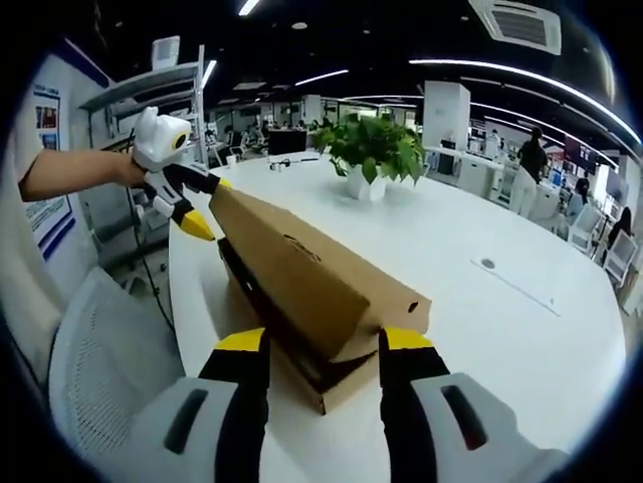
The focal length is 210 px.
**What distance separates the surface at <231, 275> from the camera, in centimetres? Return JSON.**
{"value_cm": 28.6}

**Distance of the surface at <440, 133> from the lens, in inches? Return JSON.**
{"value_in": 170.4}

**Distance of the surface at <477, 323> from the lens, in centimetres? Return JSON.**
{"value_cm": 26.0}

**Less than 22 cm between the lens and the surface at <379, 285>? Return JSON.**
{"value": true}

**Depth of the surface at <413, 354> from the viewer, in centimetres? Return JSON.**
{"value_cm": 7.7}

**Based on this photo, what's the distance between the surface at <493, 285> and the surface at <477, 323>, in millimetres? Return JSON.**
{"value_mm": 129}

